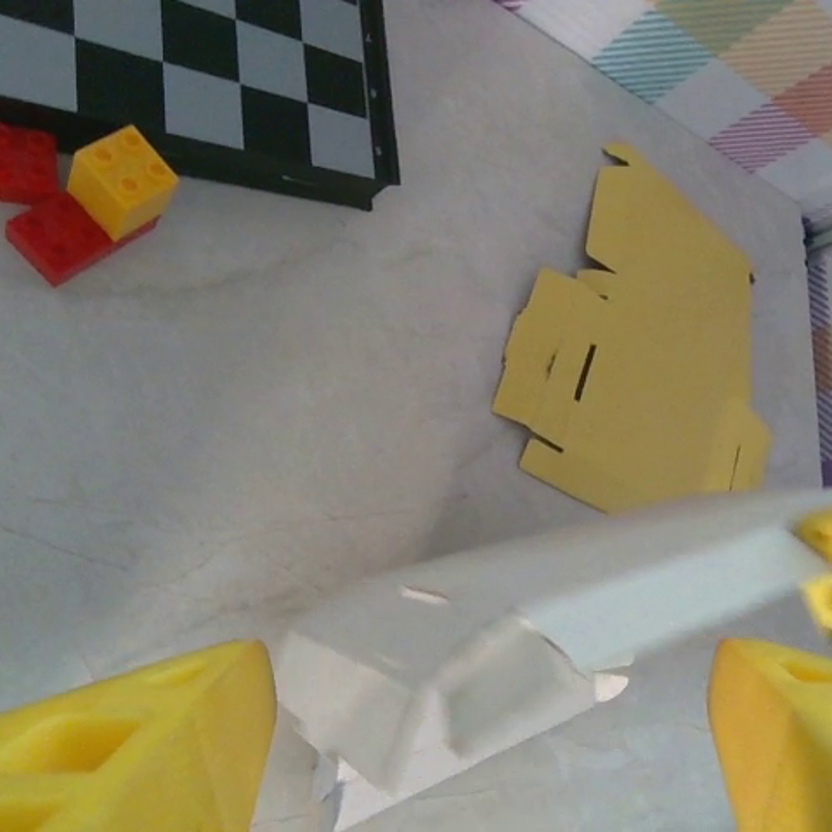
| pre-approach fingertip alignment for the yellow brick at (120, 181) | left: 6.7 inches and up: 1.3 inches |
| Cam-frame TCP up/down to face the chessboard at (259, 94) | up |
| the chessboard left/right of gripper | left |
